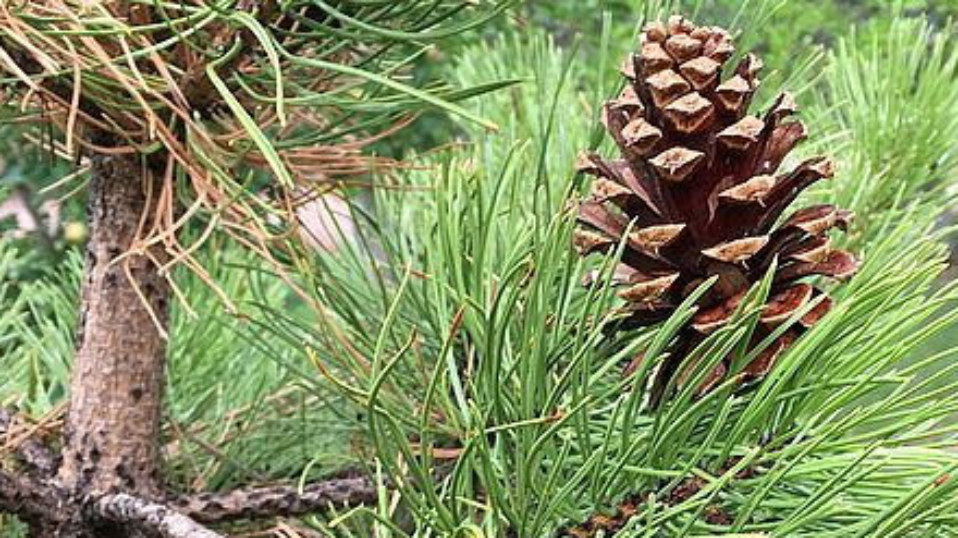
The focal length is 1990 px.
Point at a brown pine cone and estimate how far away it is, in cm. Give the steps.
Location: (708, 203)
Edge pixels: (656, 25), (760, 373)
Apparent size = √((760 − 656)² + (373 − 25)²) = 363 px
True size ≈ 8.8 cm
Depth = focal length × true size / apparent size = 1990 × 8.8 / 363 = 48.2 cm
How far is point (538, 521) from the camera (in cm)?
46.2
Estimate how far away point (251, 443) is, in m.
0.69
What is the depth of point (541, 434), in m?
0.45
